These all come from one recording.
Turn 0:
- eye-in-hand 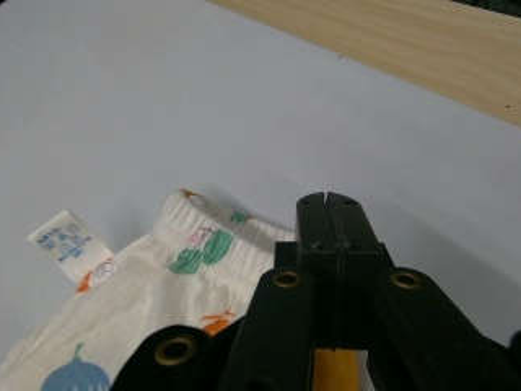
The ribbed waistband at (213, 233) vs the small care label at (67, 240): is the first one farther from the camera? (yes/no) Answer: No.
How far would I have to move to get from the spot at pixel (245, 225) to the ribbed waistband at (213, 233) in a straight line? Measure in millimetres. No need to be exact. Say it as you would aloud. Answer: Eighteen millimetres.
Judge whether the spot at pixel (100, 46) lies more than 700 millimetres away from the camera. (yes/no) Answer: No.
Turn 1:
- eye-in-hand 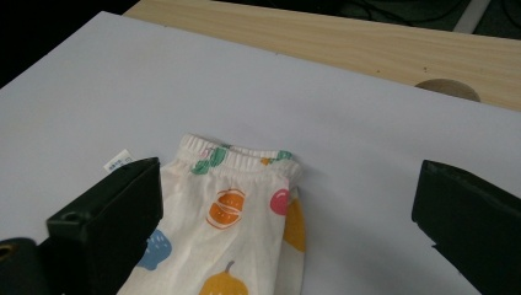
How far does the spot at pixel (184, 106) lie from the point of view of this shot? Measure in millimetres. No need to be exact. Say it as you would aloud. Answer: Two hundred sixty-three millimetres.
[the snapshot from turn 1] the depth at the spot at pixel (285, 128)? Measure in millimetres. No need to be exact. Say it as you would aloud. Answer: Two hundred eleven millimetres.
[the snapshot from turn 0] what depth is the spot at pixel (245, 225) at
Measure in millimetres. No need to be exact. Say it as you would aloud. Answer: One hundred fifty-eight millimetres.
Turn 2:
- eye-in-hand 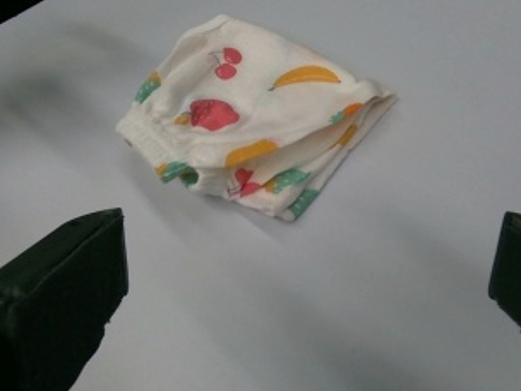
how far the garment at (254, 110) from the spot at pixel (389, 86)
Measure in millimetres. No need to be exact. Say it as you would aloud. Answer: Ninety-three millimetres.
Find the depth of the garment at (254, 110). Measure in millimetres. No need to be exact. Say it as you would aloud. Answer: Two hundred forty-eight millimetres.
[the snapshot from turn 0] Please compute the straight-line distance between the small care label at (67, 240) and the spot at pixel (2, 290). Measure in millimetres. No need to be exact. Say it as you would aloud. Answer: Sixty-seven millimetres.
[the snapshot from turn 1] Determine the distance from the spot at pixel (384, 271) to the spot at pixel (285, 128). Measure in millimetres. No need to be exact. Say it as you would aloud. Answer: One hundred sixteen millimetres.
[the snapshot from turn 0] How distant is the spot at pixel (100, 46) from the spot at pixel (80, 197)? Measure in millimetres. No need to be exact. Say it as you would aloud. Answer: One hundred fifty-five millimetres.
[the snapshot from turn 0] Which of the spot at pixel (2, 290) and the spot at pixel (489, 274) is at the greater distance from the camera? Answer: The spot at pixel (2, 290).
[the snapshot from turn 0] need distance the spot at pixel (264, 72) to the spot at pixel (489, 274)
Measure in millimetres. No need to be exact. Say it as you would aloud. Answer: One hundred sixty-six millimetres.
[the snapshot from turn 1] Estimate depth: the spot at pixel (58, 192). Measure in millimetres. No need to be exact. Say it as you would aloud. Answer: Two hundred forty-five millimetres.
